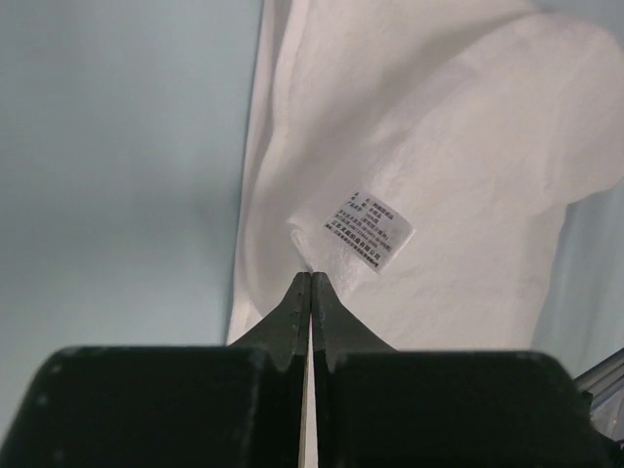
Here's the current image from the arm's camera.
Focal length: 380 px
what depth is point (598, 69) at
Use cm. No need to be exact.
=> 31 centimetres from the camera.
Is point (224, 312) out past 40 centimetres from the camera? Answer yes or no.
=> No.
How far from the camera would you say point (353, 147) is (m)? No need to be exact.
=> 0.21 metres from the camera.
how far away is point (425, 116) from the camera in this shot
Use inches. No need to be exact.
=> Close to 9 inches.
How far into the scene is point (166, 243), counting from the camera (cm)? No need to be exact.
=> The depth is 17 centimetres.
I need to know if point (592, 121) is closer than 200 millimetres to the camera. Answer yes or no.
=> No.
